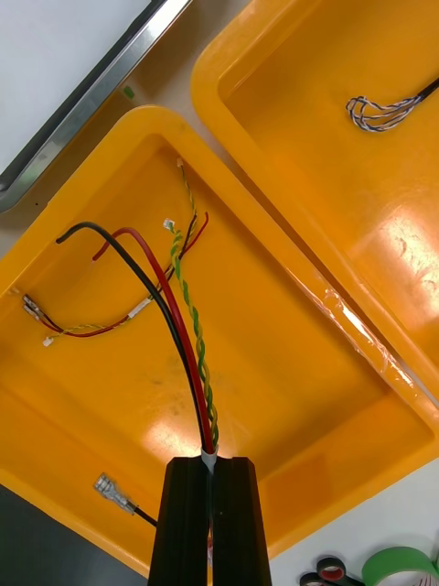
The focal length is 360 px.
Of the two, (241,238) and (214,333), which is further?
(214,333)

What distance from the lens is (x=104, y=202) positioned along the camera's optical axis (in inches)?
11.04

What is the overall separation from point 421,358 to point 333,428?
5.44 inches

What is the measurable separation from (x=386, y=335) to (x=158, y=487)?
28.7cm

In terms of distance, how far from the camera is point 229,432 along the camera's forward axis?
36.1 cm

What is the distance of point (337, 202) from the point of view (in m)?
0.281

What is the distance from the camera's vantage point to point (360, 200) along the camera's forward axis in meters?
0.280

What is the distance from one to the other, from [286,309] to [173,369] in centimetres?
11.7

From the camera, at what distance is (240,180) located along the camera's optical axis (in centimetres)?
21.8

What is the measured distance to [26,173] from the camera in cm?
24.7

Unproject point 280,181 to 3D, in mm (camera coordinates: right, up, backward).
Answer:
(41, 66, -215)

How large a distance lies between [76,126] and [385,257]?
25.4 cm

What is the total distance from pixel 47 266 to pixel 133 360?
110 millimetres

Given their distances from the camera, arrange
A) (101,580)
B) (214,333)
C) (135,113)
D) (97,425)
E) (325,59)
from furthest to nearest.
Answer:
(101,580), (97,425), (214,333), (325,59), (135,113)

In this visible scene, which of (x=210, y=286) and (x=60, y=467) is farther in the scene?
(x=60, y=467)

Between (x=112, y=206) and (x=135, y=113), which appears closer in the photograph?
(x=135, y=113)

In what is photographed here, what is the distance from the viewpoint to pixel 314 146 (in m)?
0.266

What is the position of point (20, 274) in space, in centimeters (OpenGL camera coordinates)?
(-12.4, 1.2, -23.3)

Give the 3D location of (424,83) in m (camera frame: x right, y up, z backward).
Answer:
(0.150, 0.147, -0.251)

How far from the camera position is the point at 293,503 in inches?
13.31

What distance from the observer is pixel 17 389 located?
13.37 inches

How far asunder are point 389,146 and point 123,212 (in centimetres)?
20.8

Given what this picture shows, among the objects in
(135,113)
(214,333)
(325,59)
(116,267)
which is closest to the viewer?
(135,113)
